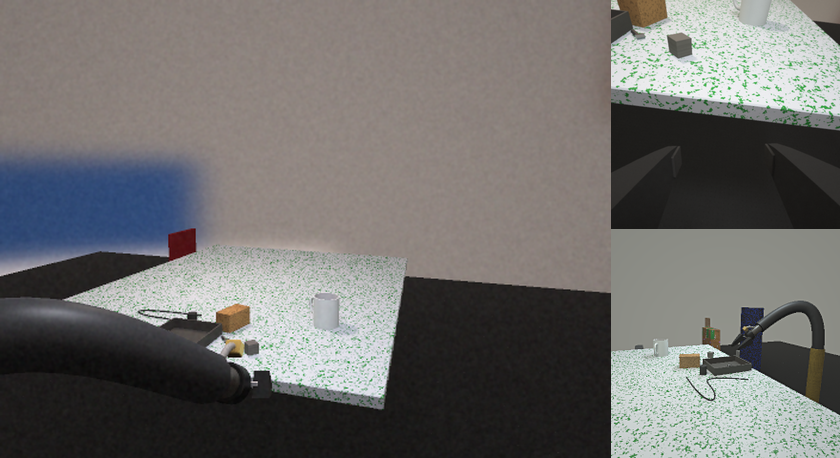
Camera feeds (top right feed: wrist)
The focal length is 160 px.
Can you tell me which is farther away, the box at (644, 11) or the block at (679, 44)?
the box
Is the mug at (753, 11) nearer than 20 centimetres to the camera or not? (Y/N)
N
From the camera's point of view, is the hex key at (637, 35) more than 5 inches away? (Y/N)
Y
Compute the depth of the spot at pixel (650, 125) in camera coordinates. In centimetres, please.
approx. 127.1 centimetres
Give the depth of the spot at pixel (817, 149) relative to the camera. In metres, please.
approx. 1.290 metres
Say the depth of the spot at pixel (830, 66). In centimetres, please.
approx. 30.0 centimetres
